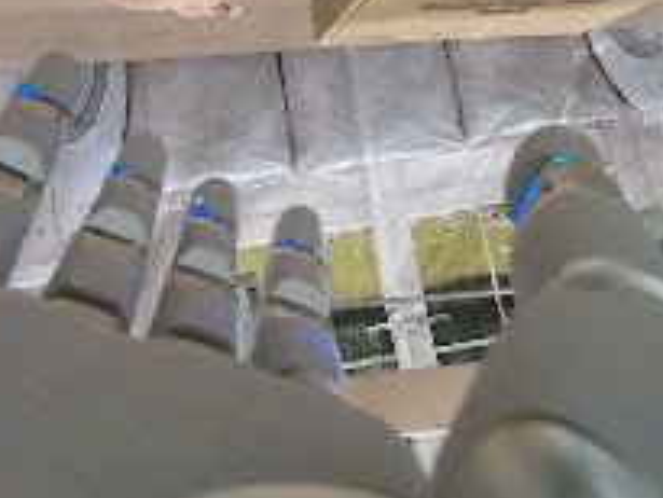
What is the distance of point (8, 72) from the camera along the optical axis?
26.96 inches

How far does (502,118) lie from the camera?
79.7 centimetres

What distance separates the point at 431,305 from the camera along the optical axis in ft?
2.526

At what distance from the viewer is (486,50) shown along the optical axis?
2.639 feet

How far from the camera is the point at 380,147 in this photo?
30.27 inches

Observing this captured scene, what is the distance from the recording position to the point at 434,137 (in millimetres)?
781

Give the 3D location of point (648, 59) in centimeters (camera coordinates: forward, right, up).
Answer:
(85.7, 35.5, 20.4)

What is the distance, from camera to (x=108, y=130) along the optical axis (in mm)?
712

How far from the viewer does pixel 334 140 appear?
0.759 meters

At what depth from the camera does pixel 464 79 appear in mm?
793
